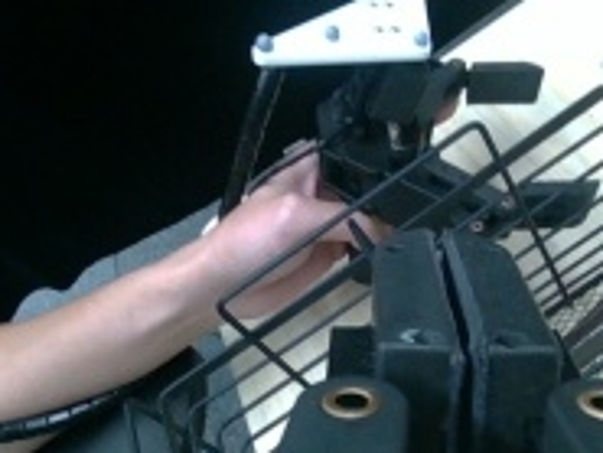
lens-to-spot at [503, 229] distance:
30.5 centimeters
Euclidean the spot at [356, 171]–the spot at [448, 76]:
9.2 centimeters
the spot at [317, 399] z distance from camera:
7.1 centimeters
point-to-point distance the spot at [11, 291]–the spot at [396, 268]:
142.9 centimeters
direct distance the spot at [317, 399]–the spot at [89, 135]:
118.6 centimeters
